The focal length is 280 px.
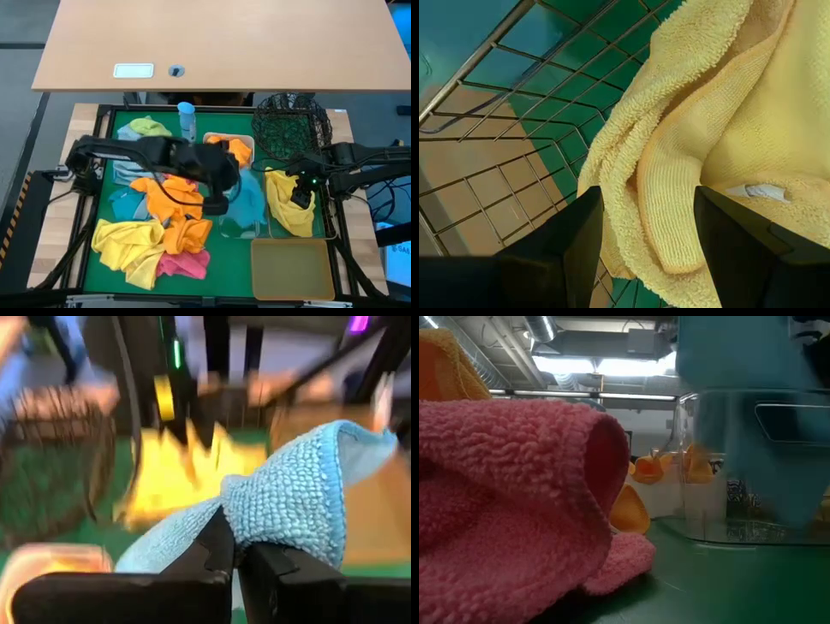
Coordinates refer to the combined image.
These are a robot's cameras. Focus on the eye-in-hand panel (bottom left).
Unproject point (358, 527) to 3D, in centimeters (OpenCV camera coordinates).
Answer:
(24.2, 9.0, 43.7)

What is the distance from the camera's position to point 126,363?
9.17 inches

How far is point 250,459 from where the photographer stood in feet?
1.602

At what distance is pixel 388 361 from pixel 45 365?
95.92 inches

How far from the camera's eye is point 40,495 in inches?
19.65

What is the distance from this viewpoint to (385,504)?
449 millimetres

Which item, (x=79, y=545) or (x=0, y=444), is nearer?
(x=79, y=545)

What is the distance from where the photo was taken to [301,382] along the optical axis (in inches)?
19.48

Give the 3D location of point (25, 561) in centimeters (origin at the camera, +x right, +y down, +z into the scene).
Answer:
(-24.0, 12.3, 36.0)

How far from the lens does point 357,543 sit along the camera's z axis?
417 mm

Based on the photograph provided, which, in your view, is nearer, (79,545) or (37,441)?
(79,545)

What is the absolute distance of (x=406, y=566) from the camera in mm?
419

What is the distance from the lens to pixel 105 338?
0.222 metres

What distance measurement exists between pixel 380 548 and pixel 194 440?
0.315m

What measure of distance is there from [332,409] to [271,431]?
0.127 m

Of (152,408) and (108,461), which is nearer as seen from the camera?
(152,408)

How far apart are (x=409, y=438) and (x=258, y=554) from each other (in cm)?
67.0

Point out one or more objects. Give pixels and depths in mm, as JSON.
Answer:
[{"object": "teal blue towel", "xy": [292, 501], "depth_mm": 82}]
